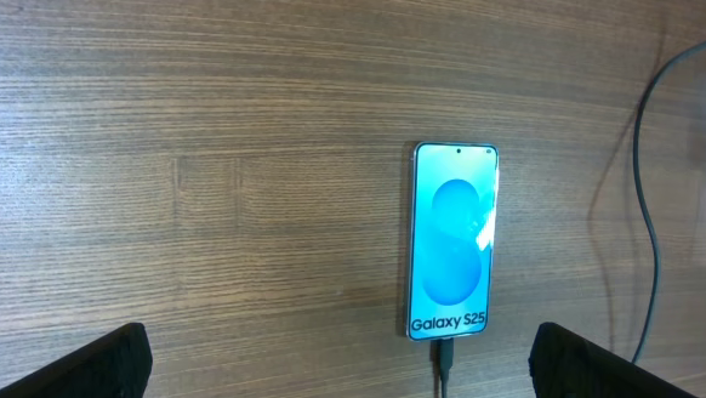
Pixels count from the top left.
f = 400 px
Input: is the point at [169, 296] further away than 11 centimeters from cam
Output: yes
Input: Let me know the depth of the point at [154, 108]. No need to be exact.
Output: About 23 centimeters.
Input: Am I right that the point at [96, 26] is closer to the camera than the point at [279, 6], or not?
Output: yes
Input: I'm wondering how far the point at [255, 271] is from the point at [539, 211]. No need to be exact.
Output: I'd say 23 centimeters.
